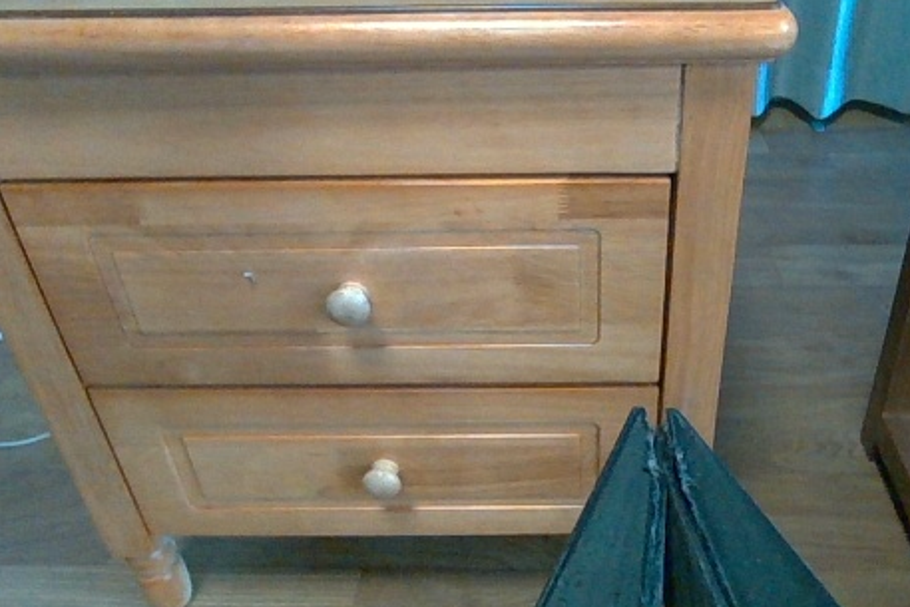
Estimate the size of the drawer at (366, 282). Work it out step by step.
Actual span ≈ 36.8 cm
Opposite edges: (41, 286), (664, 280)
Span in pixels = √((664 − 41)² + (286 − 280)²) = 623 px
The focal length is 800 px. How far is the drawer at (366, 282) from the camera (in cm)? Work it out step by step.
Depth = focal length × actual span ÷ span in pixels = 800 × 36.8 ÷ 623 = 47.3 cm
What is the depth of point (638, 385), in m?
0.51
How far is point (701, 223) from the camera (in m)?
0.45
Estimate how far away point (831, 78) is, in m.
1.54
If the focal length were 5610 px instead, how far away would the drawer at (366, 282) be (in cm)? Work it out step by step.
Depth = focal length × actual span ÷ span in pixels = 5610 × 36.8 ÷ 623 = 331.4 cm
